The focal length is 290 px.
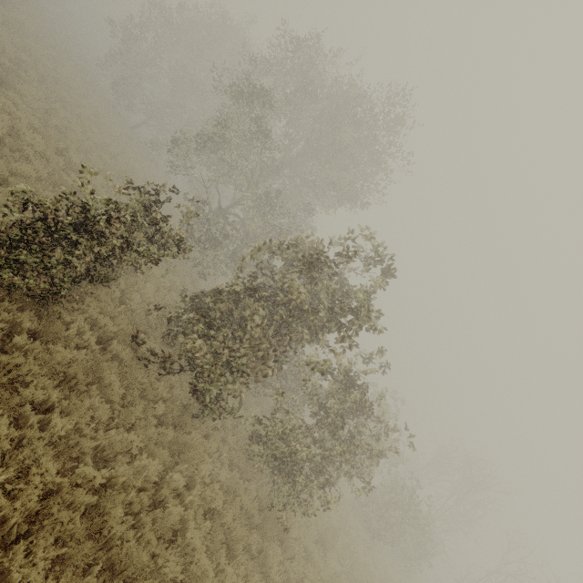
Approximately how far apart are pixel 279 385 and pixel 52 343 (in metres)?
9.19

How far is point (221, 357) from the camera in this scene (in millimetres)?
7012

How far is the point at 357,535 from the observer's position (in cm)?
1549

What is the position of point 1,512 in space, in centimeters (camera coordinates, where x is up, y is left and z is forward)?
(-297, 390, 391)

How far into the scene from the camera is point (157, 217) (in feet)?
22.5

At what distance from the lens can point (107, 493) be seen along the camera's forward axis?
5266mm

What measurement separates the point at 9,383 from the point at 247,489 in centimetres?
757

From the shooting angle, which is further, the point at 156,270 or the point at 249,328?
the point at 156,270

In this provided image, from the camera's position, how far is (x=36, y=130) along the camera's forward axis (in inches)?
464

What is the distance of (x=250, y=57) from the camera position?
57.3 ft

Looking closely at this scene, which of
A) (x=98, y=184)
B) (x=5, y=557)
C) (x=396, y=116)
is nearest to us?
(x=5, y=557)

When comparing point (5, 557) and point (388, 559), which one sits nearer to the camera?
point (5, 557)

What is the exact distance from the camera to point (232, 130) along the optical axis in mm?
14891

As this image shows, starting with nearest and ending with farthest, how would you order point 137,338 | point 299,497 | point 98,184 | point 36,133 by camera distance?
point 137,338
point 299,497
point 36,133
point 98,184

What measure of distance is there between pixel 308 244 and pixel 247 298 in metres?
2.55

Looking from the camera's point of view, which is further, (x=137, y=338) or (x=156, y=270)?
(x=156, y=270)

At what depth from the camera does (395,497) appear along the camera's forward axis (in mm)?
18516

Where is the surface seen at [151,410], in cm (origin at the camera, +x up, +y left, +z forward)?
(-315, 370, 772)

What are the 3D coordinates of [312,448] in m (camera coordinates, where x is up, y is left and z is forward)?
(-4.49, -0.61, 8.32)

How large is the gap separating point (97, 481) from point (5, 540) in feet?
4.36

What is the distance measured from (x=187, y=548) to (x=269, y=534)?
11.5ft
